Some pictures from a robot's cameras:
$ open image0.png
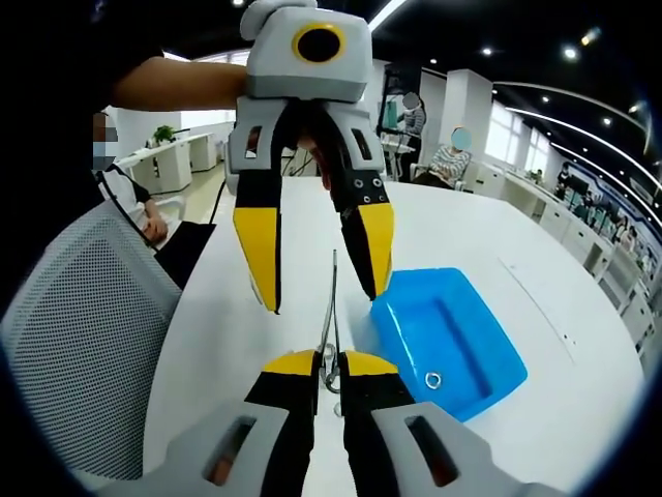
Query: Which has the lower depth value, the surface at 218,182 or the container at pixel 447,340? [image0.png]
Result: I'd say the container at pixel 447,340.
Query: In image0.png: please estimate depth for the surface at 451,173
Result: 1.85 m or so.
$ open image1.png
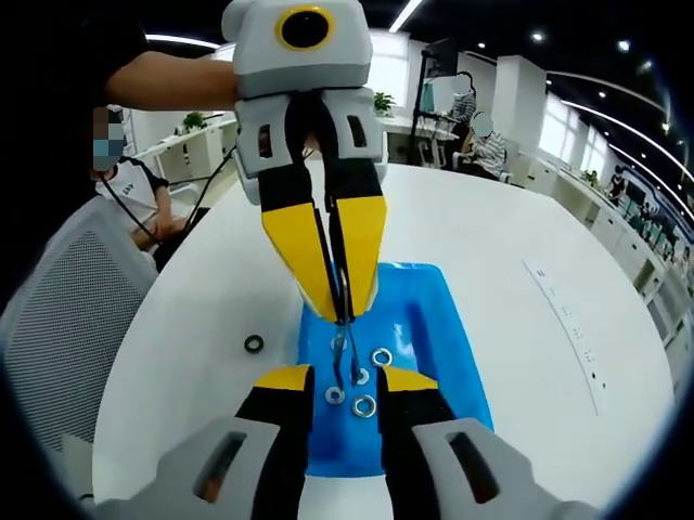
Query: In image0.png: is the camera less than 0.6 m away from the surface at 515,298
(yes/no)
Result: Yes.
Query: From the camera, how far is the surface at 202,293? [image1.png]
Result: The surface at 202,293 sits about 0.23 m away.
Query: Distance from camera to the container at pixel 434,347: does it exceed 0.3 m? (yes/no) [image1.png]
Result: No.
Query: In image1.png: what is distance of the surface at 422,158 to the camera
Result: The camera is 2.13 m from the surface at 422,158.
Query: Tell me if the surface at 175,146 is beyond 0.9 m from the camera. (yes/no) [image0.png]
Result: Yes.
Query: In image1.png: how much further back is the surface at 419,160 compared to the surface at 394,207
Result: 1.74 m.
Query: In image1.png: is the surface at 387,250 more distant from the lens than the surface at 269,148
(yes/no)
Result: Yes.
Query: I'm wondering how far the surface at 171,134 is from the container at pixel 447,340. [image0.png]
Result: Close to 4.07 m.
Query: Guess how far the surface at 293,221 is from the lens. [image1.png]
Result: About 0.09 m from the camera.
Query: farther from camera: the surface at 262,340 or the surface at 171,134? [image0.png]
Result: That would be the surface at 171,134.
